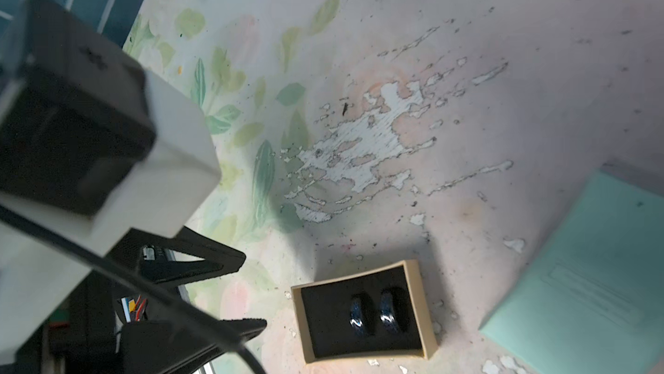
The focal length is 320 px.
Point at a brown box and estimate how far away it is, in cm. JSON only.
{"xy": [406, 267], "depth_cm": 17.0}
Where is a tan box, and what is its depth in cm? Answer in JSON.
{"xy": [418, 308], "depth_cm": 16.8}
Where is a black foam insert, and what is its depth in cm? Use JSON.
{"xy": [328, 298], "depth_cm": 20.1}
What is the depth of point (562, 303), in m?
0.132
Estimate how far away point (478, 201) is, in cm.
16.5
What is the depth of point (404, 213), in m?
0.188
